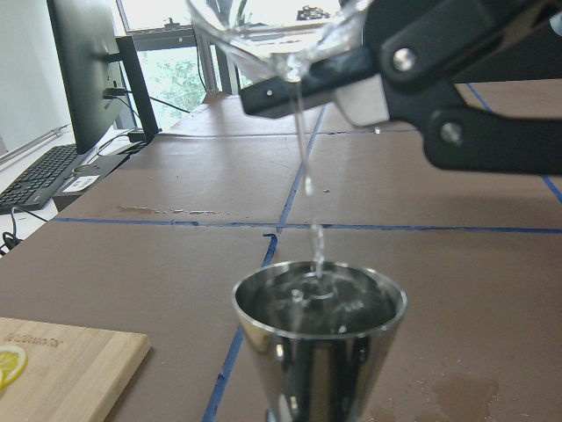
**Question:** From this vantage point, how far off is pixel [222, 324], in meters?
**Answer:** Around 0.436 meters.

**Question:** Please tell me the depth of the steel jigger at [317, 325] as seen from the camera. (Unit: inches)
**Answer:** The depth is 5.1 inches.

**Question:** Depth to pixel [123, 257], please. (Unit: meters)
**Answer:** I'd say 0.570 meters.

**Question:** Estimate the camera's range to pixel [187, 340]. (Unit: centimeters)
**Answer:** Its depth is about 42.1 centimeters.

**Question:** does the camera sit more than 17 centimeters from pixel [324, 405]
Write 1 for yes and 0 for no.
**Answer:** 0

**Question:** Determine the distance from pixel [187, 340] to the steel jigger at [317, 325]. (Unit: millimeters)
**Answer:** Best guess: 325 millimeters.

